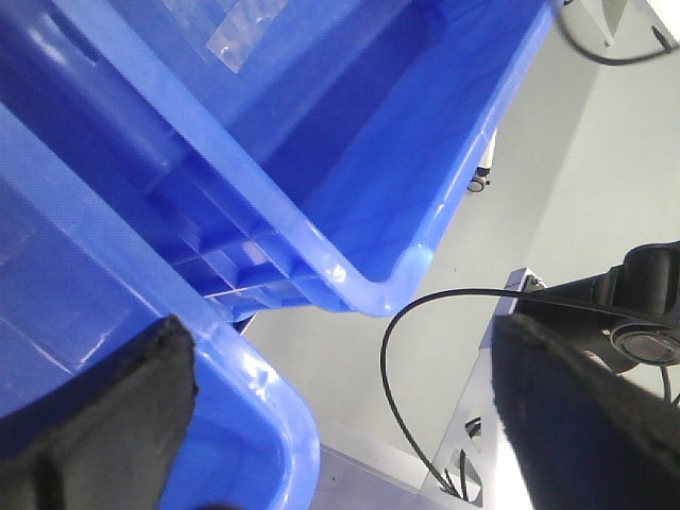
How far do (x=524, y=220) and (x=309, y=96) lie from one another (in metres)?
1.551

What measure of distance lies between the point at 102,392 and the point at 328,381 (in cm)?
117.1

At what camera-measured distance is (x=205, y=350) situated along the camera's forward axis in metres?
0.174

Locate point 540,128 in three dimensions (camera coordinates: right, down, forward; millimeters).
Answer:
(779, -404, 2047)

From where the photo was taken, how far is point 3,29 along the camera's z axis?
0.583ft

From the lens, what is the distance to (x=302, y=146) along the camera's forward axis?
0.426 meters

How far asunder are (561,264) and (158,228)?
1.862 m

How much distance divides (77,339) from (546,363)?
0.875 feet

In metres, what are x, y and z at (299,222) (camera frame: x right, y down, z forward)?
(-0.017, -0.004, 0.207)

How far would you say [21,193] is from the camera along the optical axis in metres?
0.152

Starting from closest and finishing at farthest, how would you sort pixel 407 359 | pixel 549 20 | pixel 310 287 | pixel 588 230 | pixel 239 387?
pixel 239 387
pixel 310 287
pixel 549 20
pixel 407 359
pixel 588 230

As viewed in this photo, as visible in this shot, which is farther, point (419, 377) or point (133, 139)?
point (419, 377)

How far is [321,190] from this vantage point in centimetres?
41.4

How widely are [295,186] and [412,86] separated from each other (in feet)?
0.484

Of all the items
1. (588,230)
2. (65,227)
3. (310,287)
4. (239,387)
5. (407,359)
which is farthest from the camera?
(588,230)

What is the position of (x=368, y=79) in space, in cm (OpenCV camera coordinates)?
(2.6, -14.3, 49.1)

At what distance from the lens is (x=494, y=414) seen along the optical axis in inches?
21.01

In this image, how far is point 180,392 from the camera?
0.103 meters

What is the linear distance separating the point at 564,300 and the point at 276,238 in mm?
359

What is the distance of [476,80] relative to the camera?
1.197 feet

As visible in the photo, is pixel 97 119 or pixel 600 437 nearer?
pixel 600 437

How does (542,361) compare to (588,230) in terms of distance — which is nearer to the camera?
(542,361)

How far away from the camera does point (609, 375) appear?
8.2 cm
